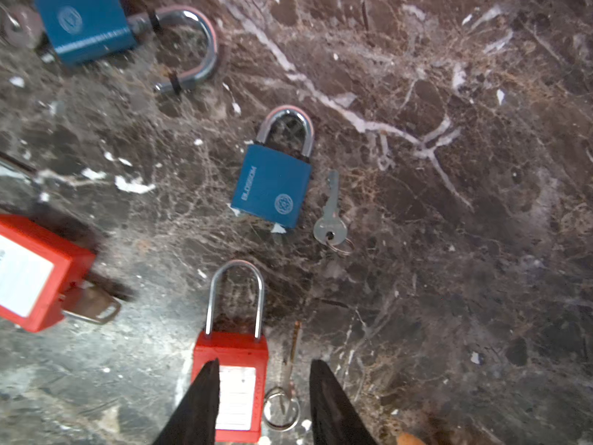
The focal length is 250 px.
Question: If you rotated this photo by 180 degrees, would the key at x=331, y=229 be the lower of the two, compared with the blue padlock at x=89, y=30?
Answer: No

Question: For an observer opposite the camera and looking at it, does the key at x=331, y=229 appear to the right of the shackle at x=232, y=263?
Answer: No

Question: If this image were projected onto a see-through screen, is the blue padlock at x=89, y=30 on the left or right for viewers behind the screen?
Answer: Right

Question: If the arm adds an item to the right end of the row formed by the shackle at x=232, y=263 and the blue padlock at x=89, y=30, which one does it go next to, the shackle at x=232, y=263 or the blue padlock at x=89, y=30?
Answer: The shackle

